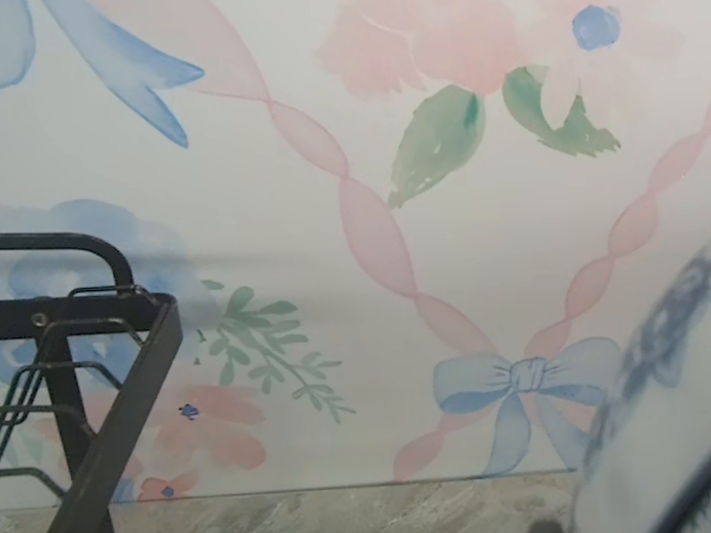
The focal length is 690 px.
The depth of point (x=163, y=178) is 0.48 m.
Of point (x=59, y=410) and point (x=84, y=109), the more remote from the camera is point (x=84, y=109).
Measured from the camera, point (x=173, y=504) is 0.59 m away.
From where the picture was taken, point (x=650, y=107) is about 0.41 m away.
